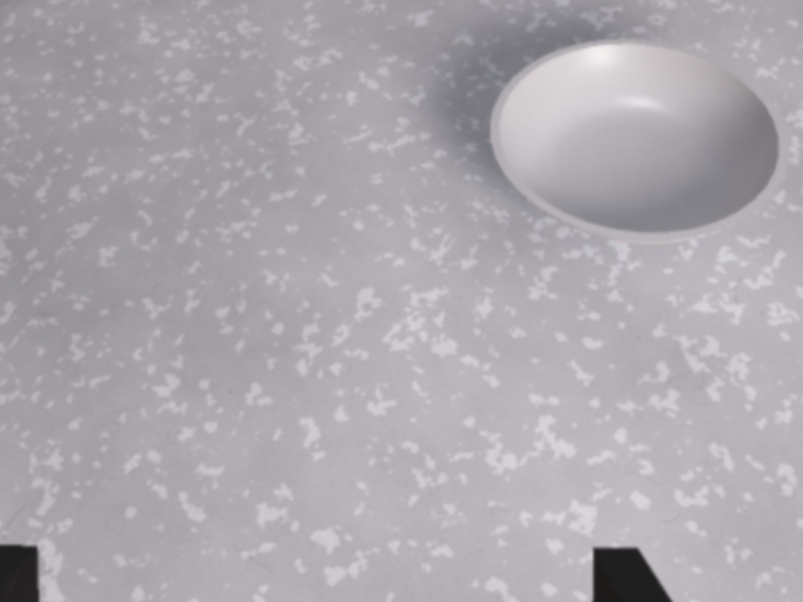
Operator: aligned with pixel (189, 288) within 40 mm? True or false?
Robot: False.
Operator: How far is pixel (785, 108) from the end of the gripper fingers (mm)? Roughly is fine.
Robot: 267 mm.
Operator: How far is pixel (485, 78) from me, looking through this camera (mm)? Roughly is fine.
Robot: 371 mm.
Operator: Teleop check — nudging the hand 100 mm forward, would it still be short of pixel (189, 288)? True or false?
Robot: True.
